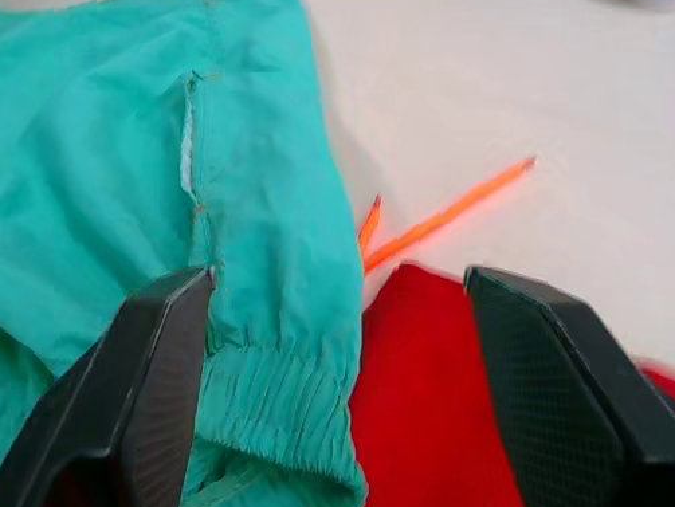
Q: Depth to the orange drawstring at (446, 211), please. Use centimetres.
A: That's 25.2 centimetres.
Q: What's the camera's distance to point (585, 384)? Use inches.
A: About 2.6 inches from the camera.
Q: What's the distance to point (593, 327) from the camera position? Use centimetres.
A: The camera is 7.3 centimetres from point (593, 327).
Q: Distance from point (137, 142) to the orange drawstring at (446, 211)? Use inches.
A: 5.7 inches or so.
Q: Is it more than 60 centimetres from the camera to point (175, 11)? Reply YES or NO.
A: NO.
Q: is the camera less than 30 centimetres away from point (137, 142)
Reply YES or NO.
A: YES.
